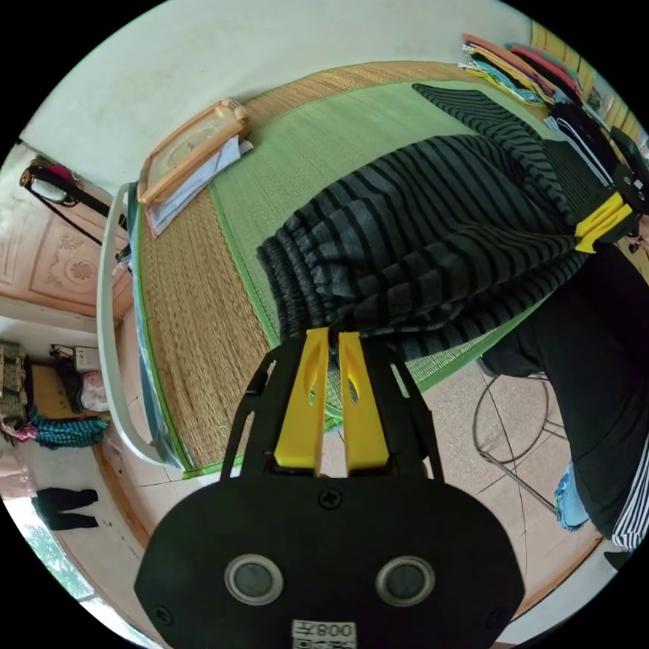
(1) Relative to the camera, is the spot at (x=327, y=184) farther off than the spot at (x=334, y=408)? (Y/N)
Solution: Y
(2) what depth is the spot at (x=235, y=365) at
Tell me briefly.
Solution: 32.3 centimetres.
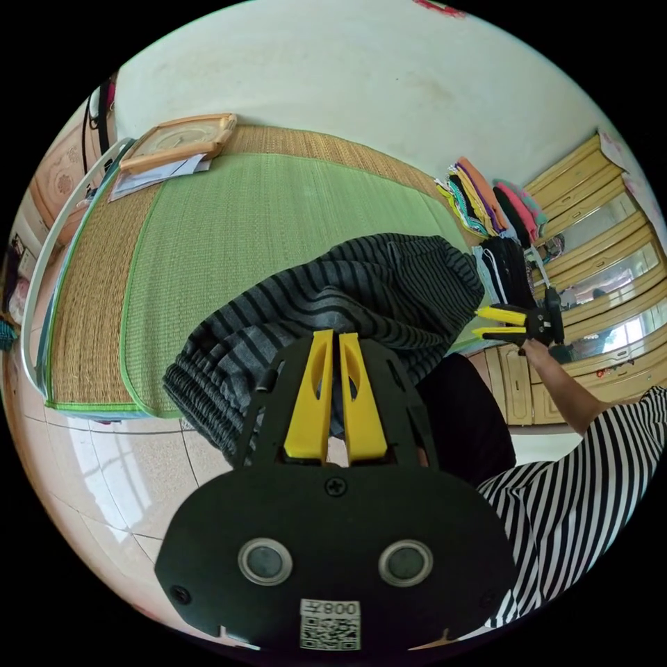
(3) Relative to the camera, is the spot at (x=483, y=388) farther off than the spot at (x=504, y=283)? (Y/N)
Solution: N
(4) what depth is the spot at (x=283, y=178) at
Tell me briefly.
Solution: 45.1 centimetres.
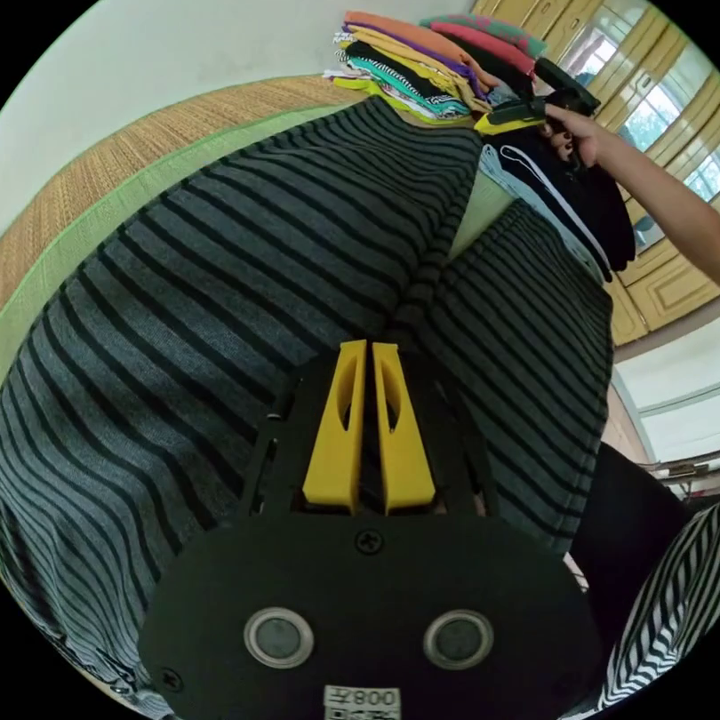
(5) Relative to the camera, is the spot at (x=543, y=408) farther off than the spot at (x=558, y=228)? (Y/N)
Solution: N
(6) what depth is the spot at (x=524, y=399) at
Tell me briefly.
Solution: 21.8 centimetres.
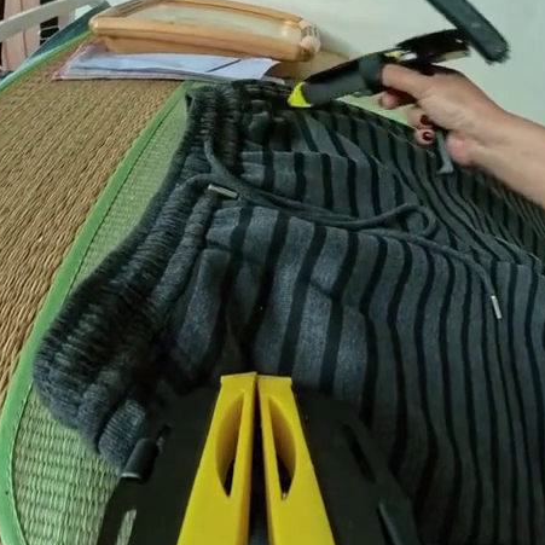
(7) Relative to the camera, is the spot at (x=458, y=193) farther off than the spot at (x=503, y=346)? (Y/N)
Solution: Y
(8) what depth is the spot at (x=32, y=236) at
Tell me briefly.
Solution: 24.5 centimetres.
